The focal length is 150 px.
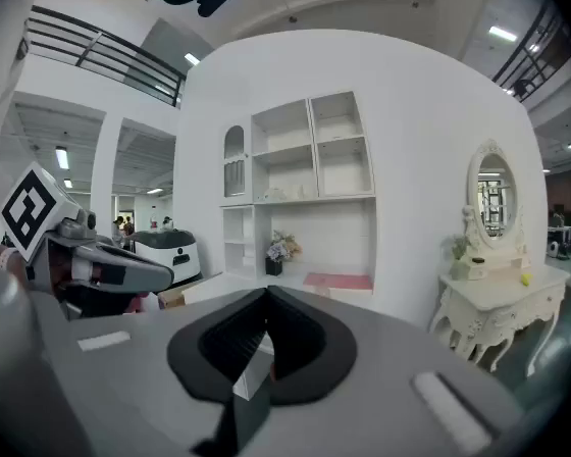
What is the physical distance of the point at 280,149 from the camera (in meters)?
0.838

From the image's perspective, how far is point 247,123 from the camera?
0.858m

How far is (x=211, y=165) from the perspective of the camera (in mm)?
1246

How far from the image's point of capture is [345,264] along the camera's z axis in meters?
0.986

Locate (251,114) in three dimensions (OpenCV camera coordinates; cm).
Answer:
(-21.2, -74.2, 83.5)

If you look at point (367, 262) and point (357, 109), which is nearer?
point (357, 109)

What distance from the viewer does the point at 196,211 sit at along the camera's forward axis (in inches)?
54.92

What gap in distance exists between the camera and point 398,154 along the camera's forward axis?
73.0 cm

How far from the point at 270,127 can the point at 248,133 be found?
0.677ft

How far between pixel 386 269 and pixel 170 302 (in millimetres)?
1271

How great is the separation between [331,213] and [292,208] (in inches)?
10.90

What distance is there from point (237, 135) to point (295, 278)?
1067mm

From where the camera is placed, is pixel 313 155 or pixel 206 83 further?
pixel 206 83

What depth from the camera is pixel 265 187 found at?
1045mm

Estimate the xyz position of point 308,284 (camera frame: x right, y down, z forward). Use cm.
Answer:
(14.0, 33.5, 91.4)

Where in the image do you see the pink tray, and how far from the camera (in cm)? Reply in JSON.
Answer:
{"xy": [338, 283], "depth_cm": 88.9}

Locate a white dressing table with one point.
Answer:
(499,283)

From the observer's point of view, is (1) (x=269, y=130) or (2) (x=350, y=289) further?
(1) (x=269, y=130)

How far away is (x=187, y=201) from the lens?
1447 millimetres
